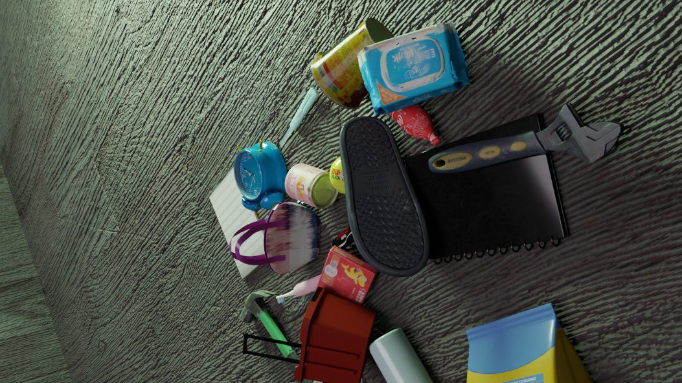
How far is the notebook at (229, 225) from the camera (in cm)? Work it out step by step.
Edge pixels: (220, 182), (257, 267)
Real size parallel to the image plane ≈ 20.4 cm
Size in pixels = √((257 - 220)² + (267 - 182)²) = 93 px
Focal length ≈ 590 px
Distance = focal length × real size / size in pixels = 590 × 20.4 / 93 = 129.4 cm
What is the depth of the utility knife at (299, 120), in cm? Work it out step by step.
Edge pixels: (316, 88), (280, 148)
Real size parallel to the image plane ≈ 12.7 cm
Size in pixels = √((316 - 280)² + (148 - 88)²) = 70 px
Distance = focal length × real size / size in pixels = 590 × 12.7 / 70 = 107.0 cm
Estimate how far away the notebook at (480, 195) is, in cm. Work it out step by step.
Edge pixels: (420, 205), (556, 175)
Real size parallel to the image plane ≈ 19.4 cm
Size in pixels = √((556 - 420)² + (205 - 175)²) = 139 px
Distance = focal length × real size / size in pixels = 590 × 19.4 / 139 = 82.3 cm
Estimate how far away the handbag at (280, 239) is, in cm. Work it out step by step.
Edge pixels: (229, 243), (319, 243)
Real size parallel to the image plane ≈ 16.4 cm
Size in pixels = 319 - 229 = 90 px
Distance = focal length × real size / size in pixels = 590 × 16.4 / 90 = 107.5 cm
